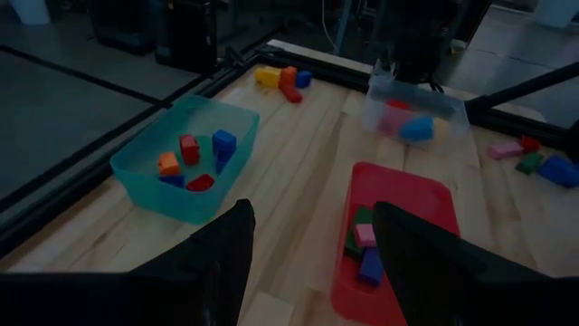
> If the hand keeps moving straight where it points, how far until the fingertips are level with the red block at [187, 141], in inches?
12.2 in.
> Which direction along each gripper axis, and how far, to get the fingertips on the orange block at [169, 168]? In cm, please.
Left 16.9 cm / down 7.8 cm / forward 25.7 cm.
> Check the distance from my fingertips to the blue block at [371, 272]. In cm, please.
24.8 cm.
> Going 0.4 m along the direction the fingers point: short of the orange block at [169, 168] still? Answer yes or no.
No.
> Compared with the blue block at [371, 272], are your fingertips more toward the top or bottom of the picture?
Top.
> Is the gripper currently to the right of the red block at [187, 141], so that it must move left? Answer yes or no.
Yes.
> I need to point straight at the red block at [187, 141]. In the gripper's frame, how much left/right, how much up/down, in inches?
Left 6.3 in / down 2.2 in.
